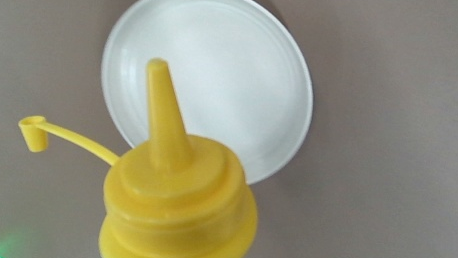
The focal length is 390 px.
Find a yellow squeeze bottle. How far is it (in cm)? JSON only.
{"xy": [180, 225], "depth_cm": 8.8}
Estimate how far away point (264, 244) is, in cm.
45.3
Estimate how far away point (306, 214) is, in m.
0.42
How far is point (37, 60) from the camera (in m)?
0.41
